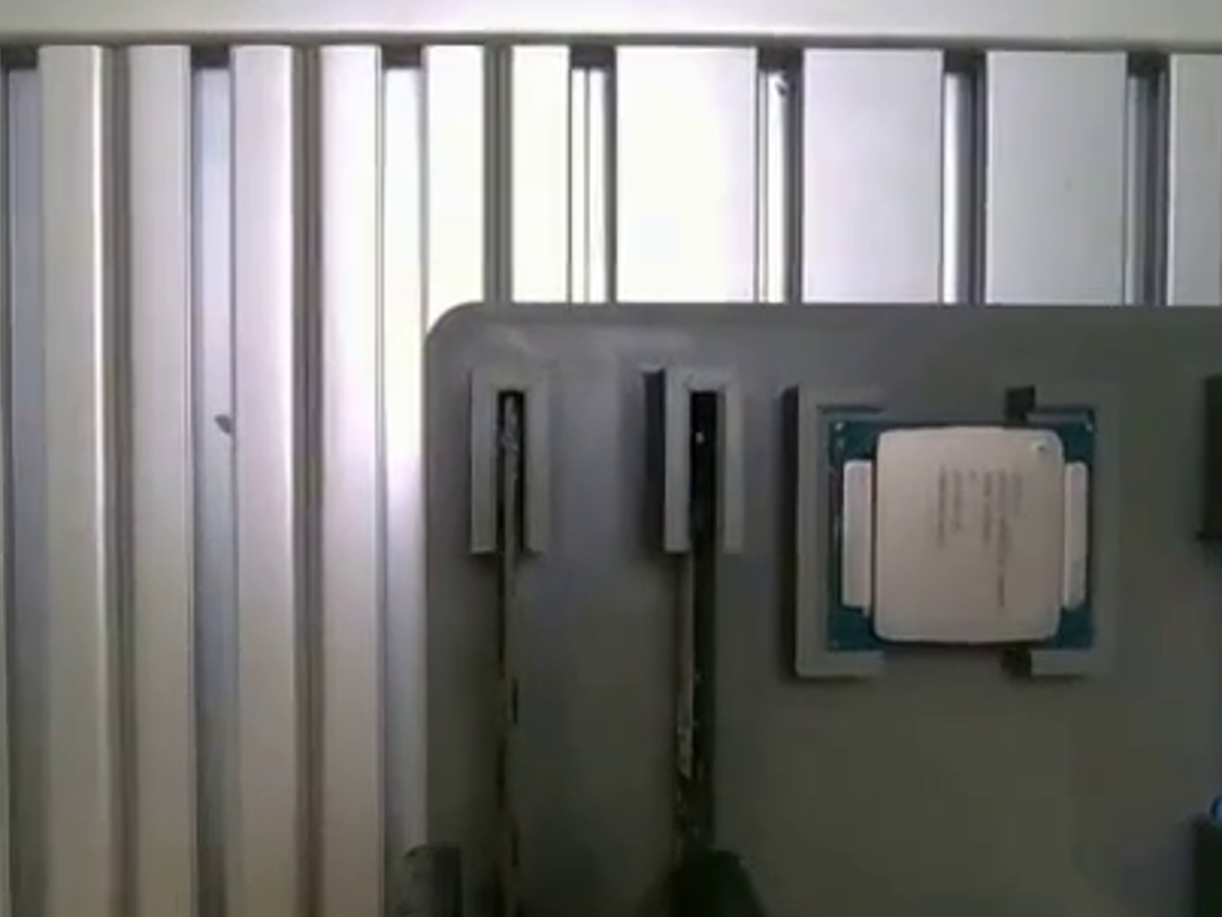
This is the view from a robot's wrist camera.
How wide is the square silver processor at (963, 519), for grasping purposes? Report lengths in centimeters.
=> Roughly 4.9 cm.
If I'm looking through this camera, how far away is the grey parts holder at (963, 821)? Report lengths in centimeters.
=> The depth is 24.8 cm.
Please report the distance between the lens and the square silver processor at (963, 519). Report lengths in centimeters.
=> 23.2 cm.
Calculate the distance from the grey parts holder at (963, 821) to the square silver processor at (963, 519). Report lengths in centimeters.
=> Best guess: 6.5 cm.
